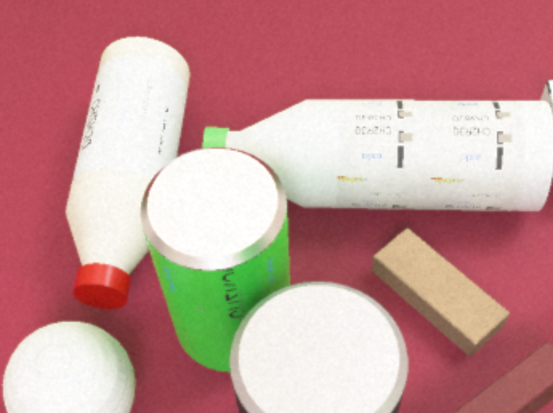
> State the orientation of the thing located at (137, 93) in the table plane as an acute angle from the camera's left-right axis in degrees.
86
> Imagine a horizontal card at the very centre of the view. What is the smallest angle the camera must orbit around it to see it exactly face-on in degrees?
34
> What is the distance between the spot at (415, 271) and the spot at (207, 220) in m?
0.15
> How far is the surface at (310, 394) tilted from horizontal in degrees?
0
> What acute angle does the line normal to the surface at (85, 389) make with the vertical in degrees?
38
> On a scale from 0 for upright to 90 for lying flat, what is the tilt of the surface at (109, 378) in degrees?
37
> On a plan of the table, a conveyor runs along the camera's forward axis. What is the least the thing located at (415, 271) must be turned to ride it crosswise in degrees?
48
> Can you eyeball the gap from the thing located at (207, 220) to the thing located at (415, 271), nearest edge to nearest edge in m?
0.05
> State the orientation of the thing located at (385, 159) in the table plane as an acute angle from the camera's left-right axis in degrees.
3
